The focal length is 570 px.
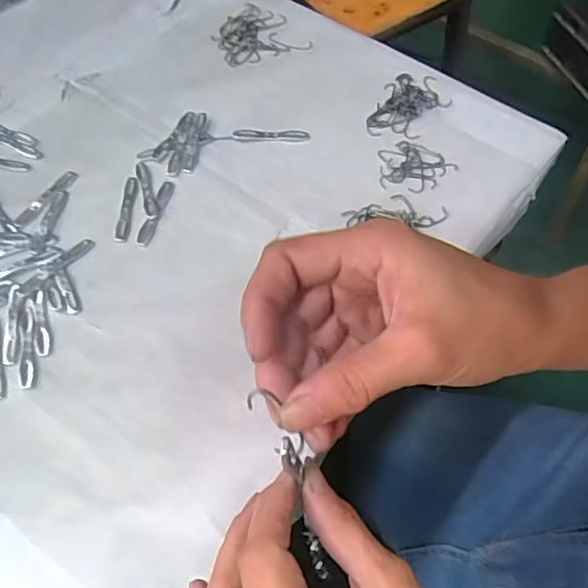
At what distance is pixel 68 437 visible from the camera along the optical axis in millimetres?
402

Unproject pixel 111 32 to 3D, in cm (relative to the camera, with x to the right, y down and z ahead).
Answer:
(-19.0, -27.5, 63.6)

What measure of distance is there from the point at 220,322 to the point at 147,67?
1.001 ft

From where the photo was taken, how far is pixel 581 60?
1146 mm

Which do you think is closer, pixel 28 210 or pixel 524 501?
pixel 524 501

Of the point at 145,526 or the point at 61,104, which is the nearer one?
the point at 145,526

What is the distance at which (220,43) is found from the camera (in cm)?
62.1

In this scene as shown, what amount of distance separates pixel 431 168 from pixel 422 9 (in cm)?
52.2

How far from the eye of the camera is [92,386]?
16.64 inches

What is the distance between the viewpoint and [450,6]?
0.937 metres

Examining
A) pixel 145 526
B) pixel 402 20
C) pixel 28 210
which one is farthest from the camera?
pixel 402 20

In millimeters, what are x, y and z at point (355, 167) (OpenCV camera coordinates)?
(57, -115, 521)

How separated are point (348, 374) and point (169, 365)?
0.261m

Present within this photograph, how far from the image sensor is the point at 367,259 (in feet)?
0.668

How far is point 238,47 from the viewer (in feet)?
2.017

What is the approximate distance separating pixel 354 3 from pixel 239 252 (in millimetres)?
640

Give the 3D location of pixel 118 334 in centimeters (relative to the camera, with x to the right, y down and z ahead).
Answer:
(-13.2, 3.1, 44.5)

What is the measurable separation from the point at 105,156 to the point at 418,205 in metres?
0.289

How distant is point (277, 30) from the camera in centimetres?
62.4

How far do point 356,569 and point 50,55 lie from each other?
60.1 cm

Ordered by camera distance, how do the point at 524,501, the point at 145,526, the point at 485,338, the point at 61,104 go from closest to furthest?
the point at 485,338
the point at 145,526
the point at 524,501
the point at 61,104

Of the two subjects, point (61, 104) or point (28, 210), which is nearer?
point (28, 210)

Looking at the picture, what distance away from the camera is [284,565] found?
19.8cm
